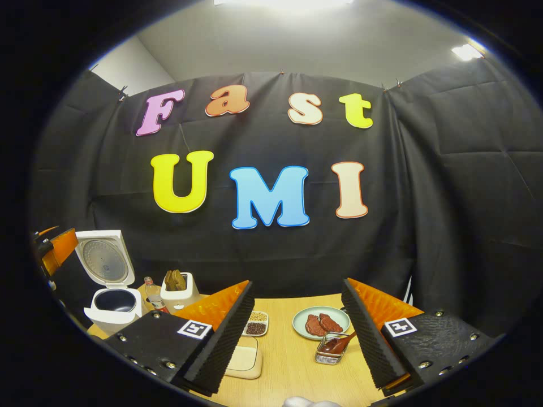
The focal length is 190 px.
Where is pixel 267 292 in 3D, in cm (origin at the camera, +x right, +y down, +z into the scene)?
(-3.2, 50.9, 82.2)

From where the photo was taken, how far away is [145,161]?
0.771 metres

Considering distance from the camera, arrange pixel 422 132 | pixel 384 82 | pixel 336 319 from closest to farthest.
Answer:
pixel 336 319, pixel 422 132, pixel 384 82

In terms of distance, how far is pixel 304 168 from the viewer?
837mm

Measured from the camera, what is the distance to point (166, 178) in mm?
778

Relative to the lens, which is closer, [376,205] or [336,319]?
[336,319]

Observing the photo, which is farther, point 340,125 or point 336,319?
point 340,125

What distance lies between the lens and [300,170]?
0.835m

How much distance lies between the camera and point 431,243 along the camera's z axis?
602 mm

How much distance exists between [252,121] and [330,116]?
428 millimetres

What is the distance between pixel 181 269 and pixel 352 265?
34.79 inches

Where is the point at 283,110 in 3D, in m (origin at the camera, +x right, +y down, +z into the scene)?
(0.047, -0.556, 0.844)

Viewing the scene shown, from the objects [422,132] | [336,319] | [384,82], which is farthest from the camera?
[384,82]

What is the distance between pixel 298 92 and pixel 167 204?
3.191 feet

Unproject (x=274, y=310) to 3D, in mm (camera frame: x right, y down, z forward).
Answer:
(-6, 502, 635)

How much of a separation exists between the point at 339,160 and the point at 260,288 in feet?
2.732

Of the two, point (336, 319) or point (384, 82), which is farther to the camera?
point (384, 82)

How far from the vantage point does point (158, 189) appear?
2.535 feet

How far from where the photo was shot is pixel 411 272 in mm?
700

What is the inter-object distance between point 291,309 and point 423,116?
4.389 feet

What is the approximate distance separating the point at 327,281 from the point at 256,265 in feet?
1.222

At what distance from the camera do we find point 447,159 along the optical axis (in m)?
0.535

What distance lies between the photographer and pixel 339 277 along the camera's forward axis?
32.34 inches
